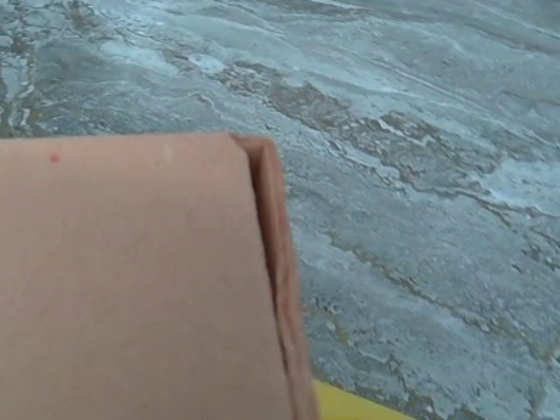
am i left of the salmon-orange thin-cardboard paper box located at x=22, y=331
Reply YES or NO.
NO
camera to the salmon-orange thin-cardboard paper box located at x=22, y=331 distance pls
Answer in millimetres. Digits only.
52
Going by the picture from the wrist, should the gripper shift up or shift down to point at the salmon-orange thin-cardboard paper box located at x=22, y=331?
up
